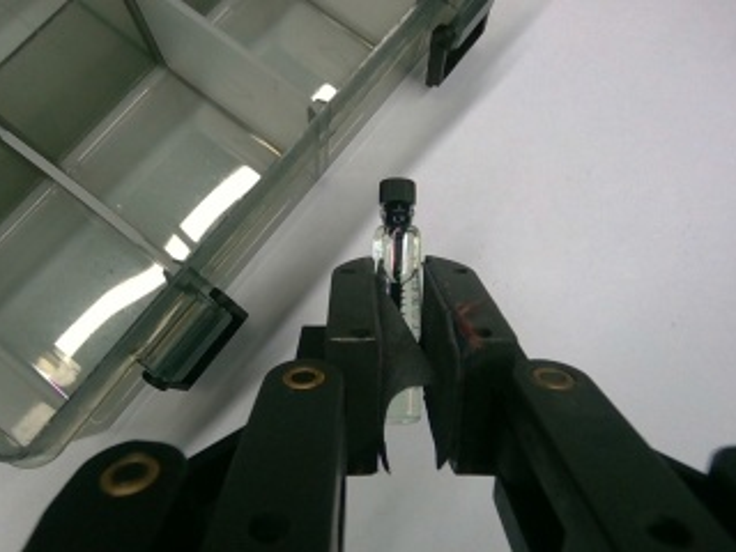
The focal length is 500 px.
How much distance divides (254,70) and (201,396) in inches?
3.46

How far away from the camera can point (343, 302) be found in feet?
0.282

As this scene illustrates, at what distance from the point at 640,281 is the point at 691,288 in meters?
0.017

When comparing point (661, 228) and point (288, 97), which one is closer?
point (288, 97)

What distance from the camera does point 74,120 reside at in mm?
139

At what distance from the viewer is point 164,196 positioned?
5.81 inches

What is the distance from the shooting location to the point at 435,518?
0.456ft

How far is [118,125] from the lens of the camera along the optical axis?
0.491 feet

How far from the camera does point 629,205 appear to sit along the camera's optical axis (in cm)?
16.5

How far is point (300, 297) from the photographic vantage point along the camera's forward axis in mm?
147

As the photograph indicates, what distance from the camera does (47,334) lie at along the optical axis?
136 millimetres

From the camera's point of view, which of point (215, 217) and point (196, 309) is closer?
point (196, 309)

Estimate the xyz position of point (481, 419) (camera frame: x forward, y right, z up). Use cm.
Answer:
(7.6, 1.7, -2.2)

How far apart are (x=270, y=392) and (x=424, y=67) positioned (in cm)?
13.4

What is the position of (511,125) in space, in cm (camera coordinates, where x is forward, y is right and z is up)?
(16.6, 4.7, 5.0)

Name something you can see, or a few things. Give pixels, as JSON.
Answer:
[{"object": "small glass vial", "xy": [399, 235]}]

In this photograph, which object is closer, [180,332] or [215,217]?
[180,332]

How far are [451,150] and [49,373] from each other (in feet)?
0.447
